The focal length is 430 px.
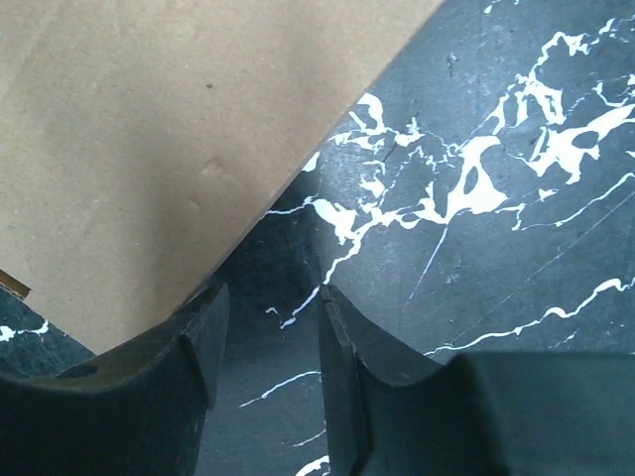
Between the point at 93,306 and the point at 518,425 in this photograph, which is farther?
the point at 93,306

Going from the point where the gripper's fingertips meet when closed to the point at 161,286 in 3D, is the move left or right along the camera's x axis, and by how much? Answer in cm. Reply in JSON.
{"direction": "left", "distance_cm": 2.2}

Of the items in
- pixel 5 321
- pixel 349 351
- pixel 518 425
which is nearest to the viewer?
pixel 518 425

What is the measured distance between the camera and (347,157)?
153 mm

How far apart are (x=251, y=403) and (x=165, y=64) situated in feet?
0.437

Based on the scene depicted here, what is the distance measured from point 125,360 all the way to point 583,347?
0.179 m

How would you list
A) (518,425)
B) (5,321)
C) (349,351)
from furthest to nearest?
(5,321)
(349,351)
(518,425)

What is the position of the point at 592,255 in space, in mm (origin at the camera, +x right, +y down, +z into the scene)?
(106, 7, 170)

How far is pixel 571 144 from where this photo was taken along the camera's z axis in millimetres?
159

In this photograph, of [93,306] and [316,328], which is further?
[316,328]

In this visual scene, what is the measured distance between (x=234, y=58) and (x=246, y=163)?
2.3cm

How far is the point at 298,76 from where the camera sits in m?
0.095

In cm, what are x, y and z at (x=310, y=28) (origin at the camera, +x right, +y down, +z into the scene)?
(-0.2, -4.5, 9.3)

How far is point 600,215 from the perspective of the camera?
16.7 centimetres

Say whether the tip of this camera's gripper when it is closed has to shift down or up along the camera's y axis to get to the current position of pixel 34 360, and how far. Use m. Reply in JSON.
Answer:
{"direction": "down", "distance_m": 0.029}

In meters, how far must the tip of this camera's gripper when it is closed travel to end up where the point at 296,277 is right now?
0.016

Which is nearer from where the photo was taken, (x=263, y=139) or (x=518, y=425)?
(x=518, y=425)

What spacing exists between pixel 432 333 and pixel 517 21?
115 mm

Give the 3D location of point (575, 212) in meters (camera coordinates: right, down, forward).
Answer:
(0.096, -0.009, 0.165)

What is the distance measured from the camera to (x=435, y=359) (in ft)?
0.576

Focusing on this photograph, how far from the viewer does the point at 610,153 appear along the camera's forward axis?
0.161m

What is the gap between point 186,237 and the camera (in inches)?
3.98

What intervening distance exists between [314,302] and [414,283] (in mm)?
39

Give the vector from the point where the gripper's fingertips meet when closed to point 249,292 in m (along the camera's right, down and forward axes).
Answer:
(-0.009, 0.001, 0.013)

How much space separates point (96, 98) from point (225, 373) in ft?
0.378

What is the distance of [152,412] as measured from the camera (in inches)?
2.62

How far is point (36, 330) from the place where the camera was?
158 mm
